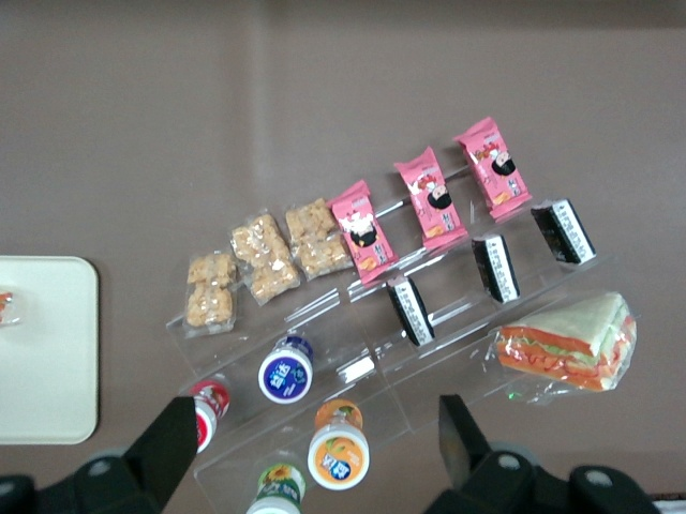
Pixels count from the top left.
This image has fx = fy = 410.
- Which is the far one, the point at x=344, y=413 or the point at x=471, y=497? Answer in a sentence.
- The point at x=344, y=413 is the more distant one.
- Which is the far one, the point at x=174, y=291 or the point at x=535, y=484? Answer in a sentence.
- The point at x=174, y=291 is the more distant one.
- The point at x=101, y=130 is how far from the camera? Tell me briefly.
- Roughly 58.4 cm from the viewpoint.
